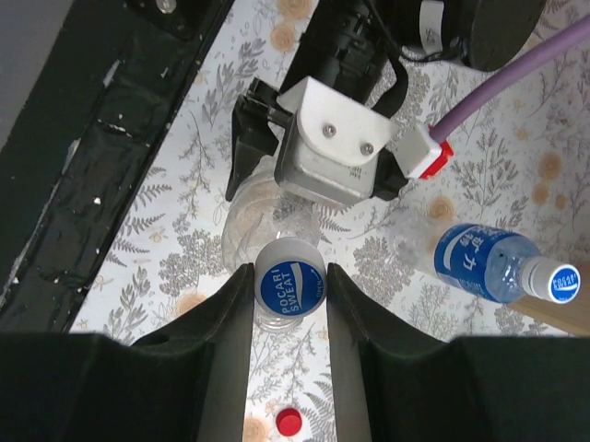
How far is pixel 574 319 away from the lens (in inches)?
16.54

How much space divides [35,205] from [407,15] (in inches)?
14.58

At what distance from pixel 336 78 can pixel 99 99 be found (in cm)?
26.7

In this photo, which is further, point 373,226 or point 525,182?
point 525,182

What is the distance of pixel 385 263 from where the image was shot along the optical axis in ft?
1.494

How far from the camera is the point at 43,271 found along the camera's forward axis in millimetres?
367

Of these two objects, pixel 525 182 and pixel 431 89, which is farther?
pixel 525 182

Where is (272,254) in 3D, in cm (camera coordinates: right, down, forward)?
(-0.9, 1.2, 14.2)

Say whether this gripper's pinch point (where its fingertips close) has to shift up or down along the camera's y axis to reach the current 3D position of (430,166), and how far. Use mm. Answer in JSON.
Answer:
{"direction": "up", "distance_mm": 44}

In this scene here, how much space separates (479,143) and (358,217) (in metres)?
0.193

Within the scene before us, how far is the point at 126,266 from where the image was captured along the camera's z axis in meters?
0.383

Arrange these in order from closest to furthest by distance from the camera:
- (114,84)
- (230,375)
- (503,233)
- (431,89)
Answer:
(230,375) → (503,233) → (114,84) → (431,89)

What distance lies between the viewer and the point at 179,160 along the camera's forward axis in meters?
0.383

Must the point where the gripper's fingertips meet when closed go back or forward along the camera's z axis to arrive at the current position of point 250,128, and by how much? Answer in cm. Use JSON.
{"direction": "forward", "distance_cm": 5.5}

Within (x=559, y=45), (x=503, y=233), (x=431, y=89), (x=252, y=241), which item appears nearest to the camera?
(x=559, y=45)

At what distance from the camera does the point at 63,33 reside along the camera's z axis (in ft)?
1.131

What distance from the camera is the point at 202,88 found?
1.246 feet

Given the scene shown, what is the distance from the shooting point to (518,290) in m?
0.289

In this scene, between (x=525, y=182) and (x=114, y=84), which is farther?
(x=525, y=182)

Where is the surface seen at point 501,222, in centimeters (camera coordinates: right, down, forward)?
(28.2, -0.4, 49.1)

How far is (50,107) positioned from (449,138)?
0.447 metres

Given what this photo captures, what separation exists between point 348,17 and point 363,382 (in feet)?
0.659

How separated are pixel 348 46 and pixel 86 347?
21.2 centimetres

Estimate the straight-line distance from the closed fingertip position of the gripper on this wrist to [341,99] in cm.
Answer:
7.8

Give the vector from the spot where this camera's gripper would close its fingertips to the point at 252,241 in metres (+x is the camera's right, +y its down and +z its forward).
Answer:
(-0.022, -0.010, 0.048)

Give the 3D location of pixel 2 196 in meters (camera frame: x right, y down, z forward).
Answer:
(-0.285, -0.028, 0.348)

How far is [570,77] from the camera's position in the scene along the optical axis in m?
0.490
